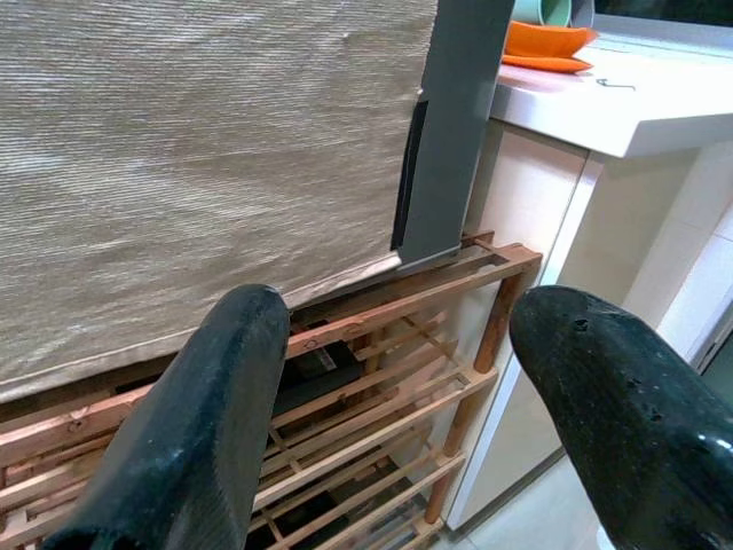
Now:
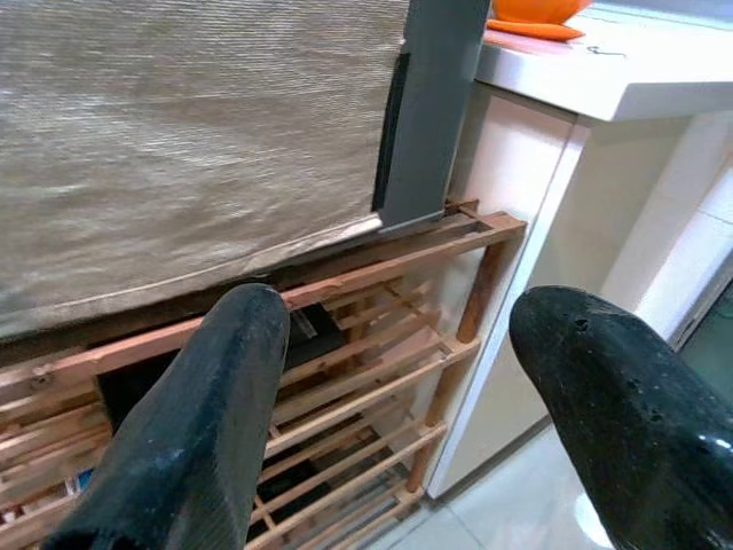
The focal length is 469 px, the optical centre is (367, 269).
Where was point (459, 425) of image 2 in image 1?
[478, 455]
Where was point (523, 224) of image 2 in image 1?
[539, 255]
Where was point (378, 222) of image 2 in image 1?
[397, 260]
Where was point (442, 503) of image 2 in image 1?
[462, 534]
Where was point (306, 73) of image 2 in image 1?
[330, 126]
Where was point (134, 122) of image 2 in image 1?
[172, 180]
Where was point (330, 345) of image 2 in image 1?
[349, 376]
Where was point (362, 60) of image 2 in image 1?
[382, 110]
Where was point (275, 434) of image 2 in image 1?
[295, 468]
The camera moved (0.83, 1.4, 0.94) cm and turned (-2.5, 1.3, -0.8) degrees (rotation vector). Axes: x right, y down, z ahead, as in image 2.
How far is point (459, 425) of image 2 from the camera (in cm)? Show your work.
Match in image 1: (478, 455)
Lens distortion: small
With the camera's turn undone = (478, 455) rotated by (2.5, -1.3, 0.8) degrees = (463, 432)
Disparity in y = 432 - 425 = 7 px, too small to triangulate
Depth ≈ 70.1 cm
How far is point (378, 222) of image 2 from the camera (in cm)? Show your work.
Match in image 1: (397, 260)
Lens distortion: small
With the camera's turn undone = (397, 260) rotated by (2.5, -1.3, 0.8) degrees = (387, 240)
Disparity in y = 240 - 222 = 18 px
Pixels from centre = 240 - 269 = -29 px
Depth = (focal length * move down - pixels from centre * move ahead) / disparity = (469 * 1.4 - (-29) * 0.94) / 18 = (656.6 - (-27.26)) / 18 = 683.86 / 18 = 38.0 cm
